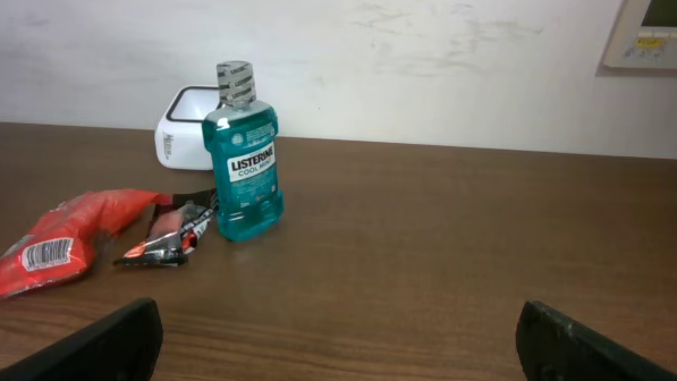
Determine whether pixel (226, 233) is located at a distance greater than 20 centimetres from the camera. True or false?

true

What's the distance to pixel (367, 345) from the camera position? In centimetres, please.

around 28 centimetres

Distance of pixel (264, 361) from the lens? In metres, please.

around 0.27 metres

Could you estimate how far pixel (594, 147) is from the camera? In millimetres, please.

around 603 millimetres

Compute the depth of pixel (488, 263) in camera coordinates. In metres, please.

around 0.37 metres

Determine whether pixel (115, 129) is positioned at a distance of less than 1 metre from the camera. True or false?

true

